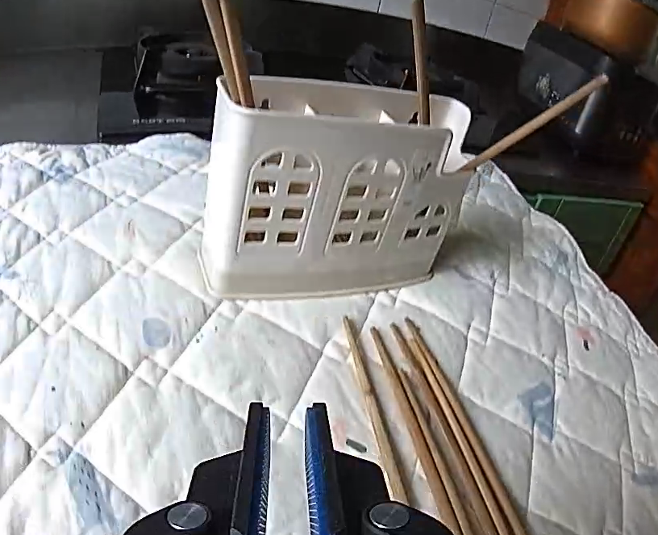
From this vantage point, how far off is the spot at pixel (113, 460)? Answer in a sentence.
The spot at pixel (113, 460) has a depth from the camera of 229 mm.
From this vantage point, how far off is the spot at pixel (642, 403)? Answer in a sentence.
The spot at pixel (642, 403) has a depth from the camera of 362 mm.
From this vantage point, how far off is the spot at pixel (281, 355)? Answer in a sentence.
The spot at pixel (281, 355) has a depth from the camera of 315 mm.
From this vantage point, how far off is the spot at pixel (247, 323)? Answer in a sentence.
The spot at pixel (247, 323) has a depth from the camera of 332 mm.
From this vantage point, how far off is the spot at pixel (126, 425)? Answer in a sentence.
The spot at pixel (126, 425) has a depth from the camera of 247 mm.
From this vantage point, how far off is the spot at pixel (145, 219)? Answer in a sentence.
The spot at pixel (145, 219) has a depth from the camera of 395 mm.
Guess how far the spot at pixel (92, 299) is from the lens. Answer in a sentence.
The range from the camera to the spot at pixel (92, 299) is 312 mm.
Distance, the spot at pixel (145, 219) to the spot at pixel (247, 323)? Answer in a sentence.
Measured point to point, the spot at pixel (145, 219) and the spot at pixel (247, 323) are 140 mm apart.
